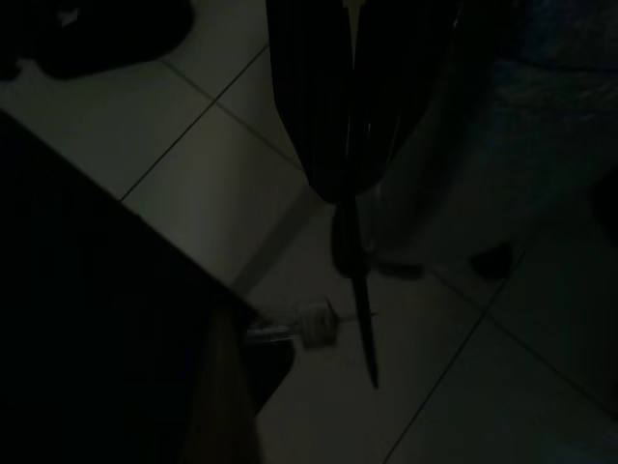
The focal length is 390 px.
The surface at (503, 297) lies at roughly 58.7 cm from the camera.
From where the picture was taken, the surface at (257, 147) is about 63.6 cm away.
From where the picture was taken, the surface at (521, 262) is about 58.9 cm away.
The distance from the camera to the surface at (144, 188) is 63.8 cm.
In camera coordinates, the surface at (484, 285) has a depth of 58.3 cm.
The 3D distance between the surface at (257, 147) and the surface at (484, 285) comes to 41.1 cm.
